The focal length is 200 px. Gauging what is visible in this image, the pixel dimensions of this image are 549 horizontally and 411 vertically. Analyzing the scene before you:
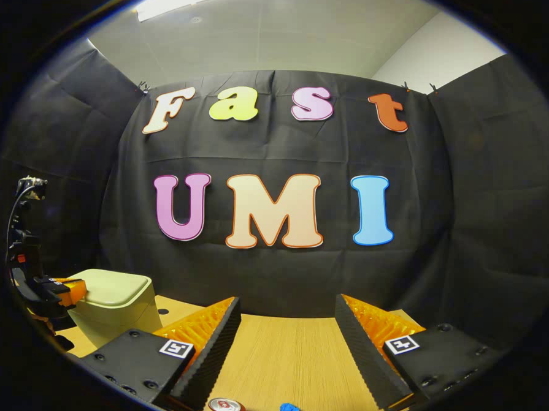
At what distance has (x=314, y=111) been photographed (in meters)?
0.82

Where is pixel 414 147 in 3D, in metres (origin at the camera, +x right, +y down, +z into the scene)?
(0.669, -0.324, 0.732)

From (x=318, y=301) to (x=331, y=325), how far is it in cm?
12.9

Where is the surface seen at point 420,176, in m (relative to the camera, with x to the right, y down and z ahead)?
(0.659, -0.158, 0.700)

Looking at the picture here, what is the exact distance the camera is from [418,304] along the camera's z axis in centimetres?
60.7

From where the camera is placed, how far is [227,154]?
774 mm

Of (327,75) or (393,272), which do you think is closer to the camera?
(393,272)

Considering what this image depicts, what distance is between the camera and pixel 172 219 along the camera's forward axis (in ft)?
2.45

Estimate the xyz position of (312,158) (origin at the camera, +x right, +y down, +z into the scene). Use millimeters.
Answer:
(154, -221, 772)

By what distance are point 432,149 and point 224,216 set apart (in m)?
1.06

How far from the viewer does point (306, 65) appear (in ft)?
5.76

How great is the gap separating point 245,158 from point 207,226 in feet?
1.12

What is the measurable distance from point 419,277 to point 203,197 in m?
1.00

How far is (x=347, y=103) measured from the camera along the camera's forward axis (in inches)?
32.59

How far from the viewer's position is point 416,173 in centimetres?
70.7

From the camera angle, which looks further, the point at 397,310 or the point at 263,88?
the point at 263,88

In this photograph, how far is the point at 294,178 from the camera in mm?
757

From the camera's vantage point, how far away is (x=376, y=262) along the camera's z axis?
26.22 inches

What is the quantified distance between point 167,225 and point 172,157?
1.154 feet

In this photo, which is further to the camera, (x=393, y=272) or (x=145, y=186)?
(x=145, y=186)

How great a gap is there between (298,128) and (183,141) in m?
0.54
